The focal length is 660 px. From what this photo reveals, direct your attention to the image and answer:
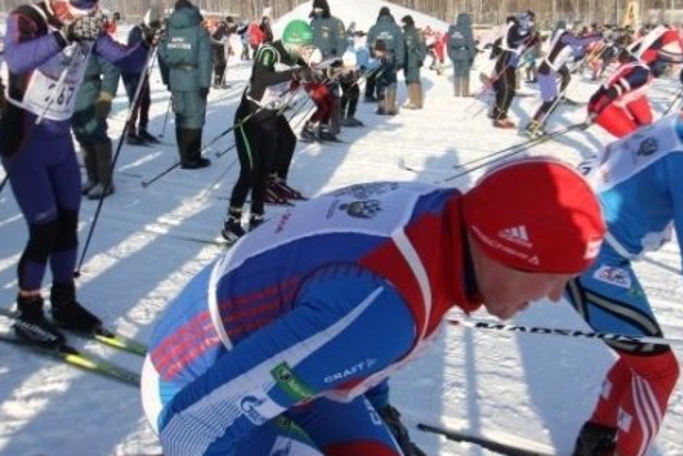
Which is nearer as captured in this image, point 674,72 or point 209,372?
point 209,372

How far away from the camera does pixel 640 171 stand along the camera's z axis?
2.83 metres

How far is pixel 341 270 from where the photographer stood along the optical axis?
5.08 feet

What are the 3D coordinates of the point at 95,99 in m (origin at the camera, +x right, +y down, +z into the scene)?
(-2.79, -1.50, 7.62)

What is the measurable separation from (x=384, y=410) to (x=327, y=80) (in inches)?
257

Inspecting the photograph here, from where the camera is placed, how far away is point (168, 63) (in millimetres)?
8444

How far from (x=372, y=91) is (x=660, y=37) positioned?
7067mm

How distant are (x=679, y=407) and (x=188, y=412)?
3142 mm

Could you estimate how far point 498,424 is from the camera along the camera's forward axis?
3.61 metres

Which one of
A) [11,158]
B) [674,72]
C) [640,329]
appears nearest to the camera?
[640,329]

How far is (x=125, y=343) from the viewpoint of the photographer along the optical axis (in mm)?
4420

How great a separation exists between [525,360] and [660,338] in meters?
1.42

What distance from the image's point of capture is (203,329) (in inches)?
74.5

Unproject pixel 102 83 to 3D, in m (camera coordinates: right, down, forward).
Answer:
(-2.88, -1.77, 8.06)

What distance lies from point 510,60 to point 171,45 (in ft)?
24.0

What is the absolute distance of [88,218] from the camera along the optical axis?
7162 millimetres

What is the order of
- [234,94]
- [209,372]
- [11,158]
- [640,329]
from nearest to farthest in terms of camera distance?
[209,372] → [640,329] → [11,158] → [234,94]

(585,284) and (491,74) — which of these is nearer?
(585,284)

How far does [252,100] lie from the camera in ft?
21.3

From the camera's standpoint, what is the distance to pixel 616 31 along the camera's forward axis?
29067mm

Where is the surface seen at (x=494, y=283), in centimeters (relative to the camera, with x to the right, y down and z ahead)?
(36, 12, 157)

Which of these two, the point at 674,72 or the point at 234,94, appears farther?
the point at 674,72

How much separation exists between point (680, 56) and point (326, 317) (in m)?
11.0
